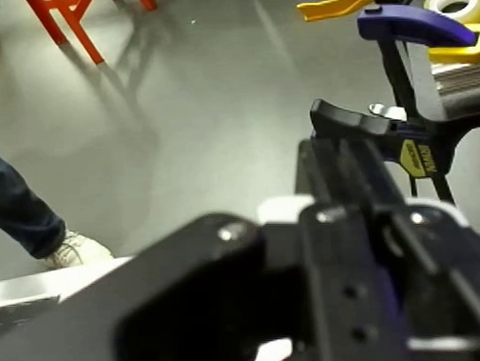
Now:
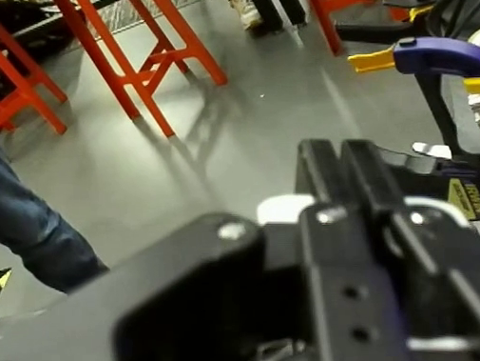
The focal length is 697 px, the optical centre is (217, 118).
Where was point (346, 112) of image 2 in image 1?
[278, 40]
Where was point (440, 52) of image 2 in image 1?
[406, 21]
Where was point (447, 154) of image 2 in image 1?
[402, 116]
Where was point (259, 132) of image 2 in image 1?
[190, 60]
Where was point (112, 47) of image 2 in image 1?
out of view
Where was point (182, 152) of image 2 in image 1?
[112, 80]
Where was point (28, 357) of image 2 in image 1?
on the gripper
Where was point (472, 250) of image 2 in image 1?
on the gripper
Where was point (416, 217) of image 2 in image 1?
on the gripper
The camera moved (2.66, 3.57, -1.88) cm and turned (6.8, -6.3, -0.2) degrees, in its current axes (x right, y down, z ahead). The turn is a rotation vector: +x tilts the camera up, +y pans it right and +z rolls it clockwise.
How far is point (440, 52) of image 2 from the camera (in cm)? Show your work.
Same point in image 1: (406, 21)
Lens distortion: small
With the camera's turn undone = (406, 21) rotated by (-6.8, 6.3, 0.2) degrees = (489, 103)
Shift in y = 103 − 52 = 51 px
Pixels from centre = 103 − 118 = -15 px
Depth = (focal length × move down − pixels from centre × move ahead) / shift = (697 × 3.57 − (-15) × (-1.88)) / 51 = (2488.29 − 28.2) / 51 = 2460.09 / 51 = 48.2 cm
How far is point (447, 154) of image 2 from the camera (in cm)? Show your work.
Same point in image 1: (402, 116)
Lens distortion: small
With the camera's turn undone = (402, 116) rotated by (-6.8, 6.3, 0.2) degrees = (488, 201)
Shift in y = 201 − 154 = 47 px
Pixels from centre = 201 − 118 = 83 px
Depth = (focal length × move down − pixels from centre × move ahead) / shift = (697 × 3.57 − 83 × (-1.88)) / 47 = (2488.29 − (-156.04)) / 47 = 2644.33 / 47 = 56.3 cm
